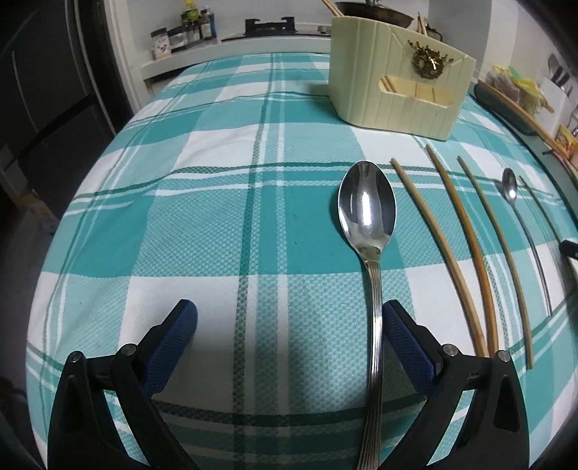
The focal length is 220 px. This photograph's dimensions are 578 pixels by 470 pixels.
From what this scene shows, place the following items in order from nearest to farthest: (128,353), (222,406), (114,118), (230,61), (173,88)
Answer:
(128,353)
(222,406)
(173,88)
(230,61)
(114,118)

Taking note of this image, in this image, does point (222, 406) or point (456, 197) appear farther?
point (456, 197)

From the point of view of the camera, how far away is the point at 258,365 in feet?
0.312

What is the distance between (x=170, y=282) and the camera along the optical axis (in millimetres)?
119

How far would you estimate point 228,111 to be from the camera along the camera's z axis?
237 millimetres

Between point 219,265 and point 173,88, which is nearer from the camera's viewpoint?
point 219,265

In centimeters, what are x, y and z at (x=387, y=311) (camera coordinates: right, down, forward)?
(5.1, 3.6, 10.1)

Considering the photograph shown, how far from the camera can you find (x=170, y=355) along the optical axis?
0.076 metres

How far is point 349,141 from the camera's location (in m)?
0.196

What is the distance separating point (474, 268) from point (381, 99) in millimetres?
180

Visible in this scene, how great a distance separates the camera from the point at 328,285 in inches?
4.66

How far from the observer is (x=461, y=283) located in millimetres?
109

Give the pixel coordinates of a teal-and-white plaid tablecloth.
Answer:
(224, 203)

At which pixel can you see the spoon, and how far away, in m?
[367, 206], 0.134 m

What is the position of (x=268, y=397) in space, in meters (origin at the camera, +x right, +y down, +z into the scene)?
(-0.009, 0.074, 0.086)

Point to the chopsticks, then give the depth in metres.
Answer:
(469, 231), 0.130 metres

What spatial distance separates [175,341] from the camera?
0.271ft

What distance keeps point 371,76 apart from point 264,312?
221 millimetres

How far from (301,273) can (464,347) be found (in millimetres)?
113

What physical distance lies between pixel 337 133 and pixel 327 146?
1.22 inches

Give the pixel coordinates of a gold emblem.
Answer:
(428, 60)

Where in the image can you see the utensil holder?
(394, 80)
